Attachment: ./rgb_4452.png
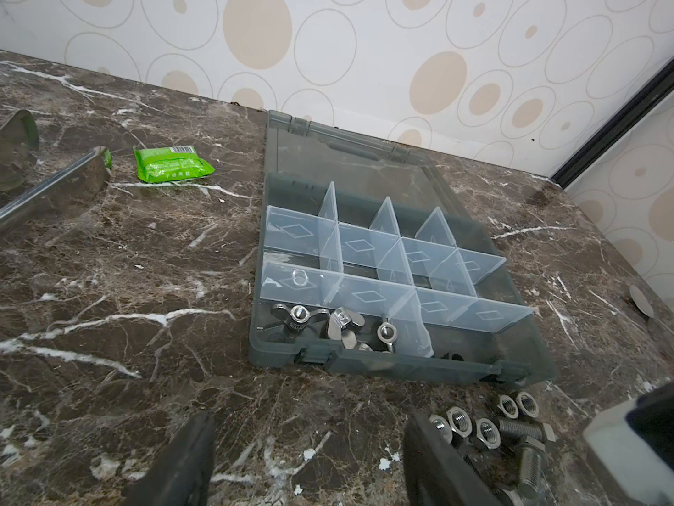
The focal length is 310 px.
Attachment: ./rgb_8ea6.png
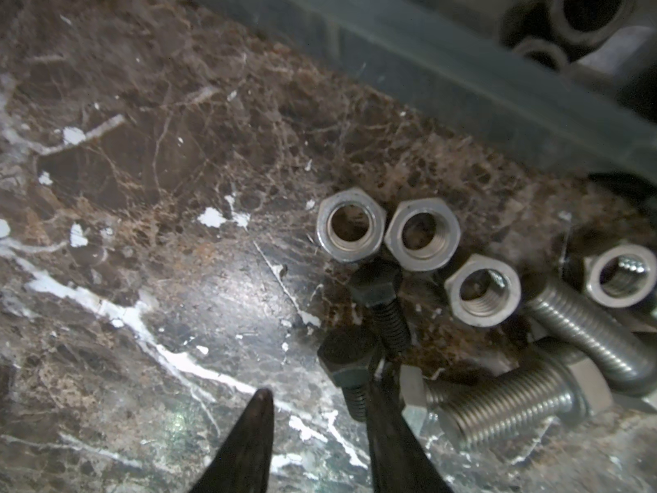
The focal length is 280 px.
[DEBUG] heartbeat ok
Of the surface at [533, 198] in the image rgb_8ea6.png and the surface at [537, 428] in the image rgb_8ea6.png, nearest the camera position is the surface at [533, 198] in the image rgb_8ea6.png.
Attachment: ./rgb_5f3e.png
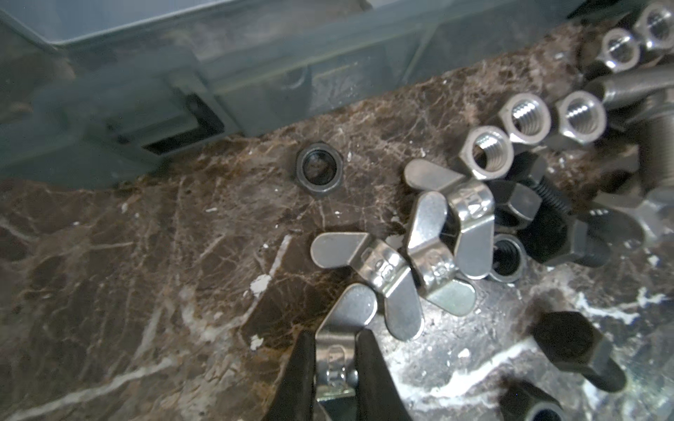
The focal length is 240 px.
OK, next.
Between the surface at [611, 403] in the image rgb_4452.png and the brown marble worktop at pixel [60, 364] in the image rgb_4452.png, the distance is 0.559 m.
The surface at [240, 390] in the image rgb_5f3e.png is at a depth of 0.102 m.
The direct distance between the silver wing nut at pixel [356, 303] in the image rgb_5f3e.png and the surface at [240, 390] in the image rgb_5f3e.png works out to 0.063 m.
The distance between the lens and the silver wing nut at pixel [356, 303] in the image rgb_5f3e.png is 0.093 m.
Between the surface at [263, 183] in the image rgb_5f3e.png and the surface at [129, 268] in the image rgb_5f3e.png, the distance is 0.067 m.
